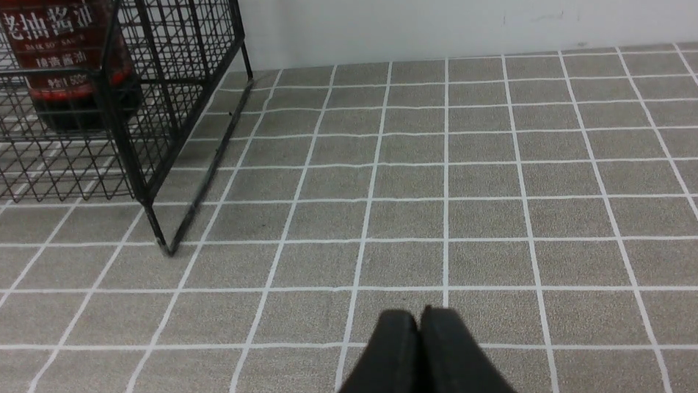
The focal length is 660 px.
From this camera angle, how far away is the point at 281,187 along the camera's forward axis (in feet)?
1.515

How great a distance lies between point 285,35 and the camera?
0.595 meters

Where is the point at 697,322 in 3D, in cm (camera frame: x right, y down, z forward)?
(17.1, 6.2, 31.8)

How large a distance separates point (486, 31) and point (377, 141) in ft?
0.539

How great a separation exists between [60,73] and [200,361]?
0.187 metres

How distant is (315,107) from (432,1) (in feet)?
0.450

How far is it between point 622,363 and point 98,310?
277 millimetres

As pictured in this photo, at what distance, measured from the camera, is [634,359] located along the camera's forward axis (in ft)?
1.002

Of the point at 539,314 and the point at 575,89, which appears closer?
the point at 539,314

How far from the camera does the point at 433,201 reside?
16.85 inches

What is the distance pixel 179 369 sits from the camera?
0.342 metres

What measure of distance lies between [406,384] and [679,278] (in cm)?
30.5

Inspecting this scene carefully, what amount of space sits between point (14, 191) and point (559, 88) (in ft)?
1.363

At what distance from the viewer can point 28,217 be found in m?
0.462

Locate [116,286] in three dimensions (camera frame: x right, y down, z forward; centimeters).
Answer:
(-13.4, 5.2, 39.7)

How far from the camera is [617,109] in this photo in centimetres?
48.9

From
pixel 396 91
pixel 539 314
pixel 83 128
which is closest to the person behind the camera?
pixel 539 314

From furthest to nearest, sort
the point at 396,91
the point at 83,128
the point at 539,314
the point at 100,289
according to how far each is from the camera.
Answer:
the point at 396,91, the point at 83,128, the point at 100,289, the point at 539,314

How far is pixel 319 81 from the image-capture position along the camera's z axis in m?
0.588

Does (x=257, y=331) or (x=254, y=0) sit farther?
(x=254, y=0)

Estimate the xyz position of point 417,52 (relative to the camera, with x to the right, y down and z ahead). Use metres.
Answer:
(0.062, -0.130, 0.594)

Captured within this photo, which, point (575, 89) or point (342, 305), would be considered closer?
point (342, 305)

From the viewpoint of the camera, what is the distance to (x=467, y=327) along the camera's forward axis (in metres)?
0.337
